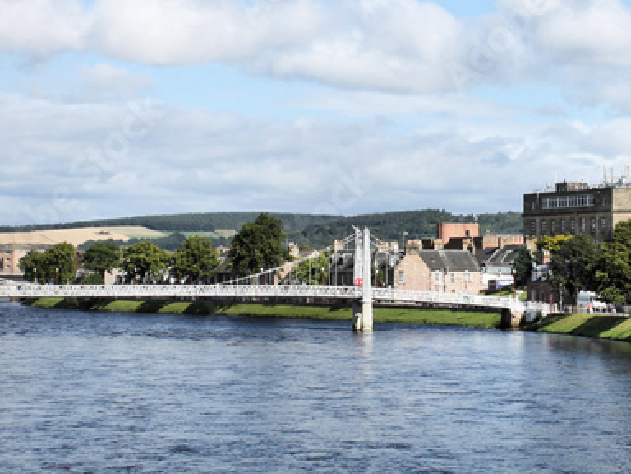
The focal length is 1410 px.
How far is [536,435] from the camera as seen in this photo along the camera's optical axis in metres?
63.3

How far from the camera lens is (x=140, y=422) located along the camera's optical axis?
228 ft

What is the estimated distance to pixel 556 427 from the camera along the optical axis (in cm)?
6640

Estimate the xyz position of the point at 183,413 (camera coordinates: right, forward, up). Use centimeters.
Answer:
(-680, 7347, -917)

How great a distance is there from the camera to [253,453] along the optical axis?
58.2m

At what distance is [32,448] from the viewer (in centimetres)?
5970

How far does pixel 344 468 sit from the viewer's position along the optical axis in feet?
177

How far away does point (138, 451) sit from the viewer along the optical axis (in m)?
58.7

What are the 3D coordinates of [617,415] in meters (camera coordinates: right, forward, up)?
(15.48, 71.16, -9.17)

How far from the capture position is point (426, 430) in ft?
215

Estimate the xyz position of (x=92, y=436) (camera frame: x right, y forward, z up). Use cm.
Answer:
(-986, 6346, -891)

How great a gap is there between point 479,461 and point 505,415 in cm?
1696

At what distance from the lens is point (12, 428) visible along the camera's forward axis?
66783 mm
